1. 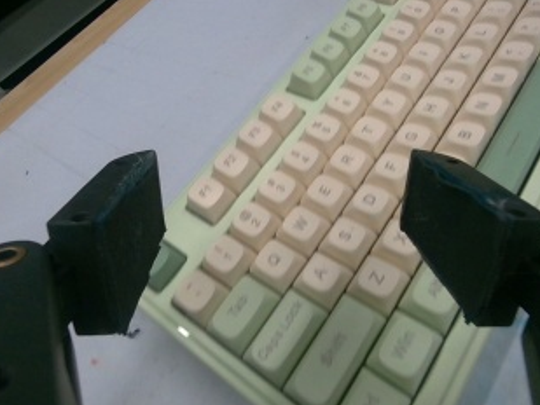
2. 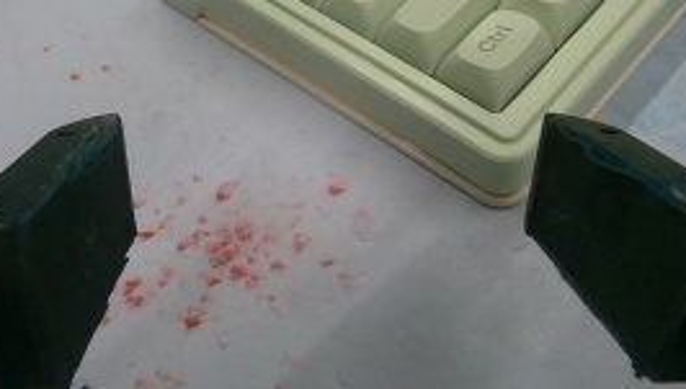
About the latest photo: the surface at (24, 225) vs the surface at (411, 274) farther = surface at (411, 274)
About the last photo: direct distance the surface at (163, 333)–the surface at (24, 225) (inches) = 3
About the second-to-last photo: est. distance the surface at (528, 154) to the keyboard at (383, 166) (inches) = 2
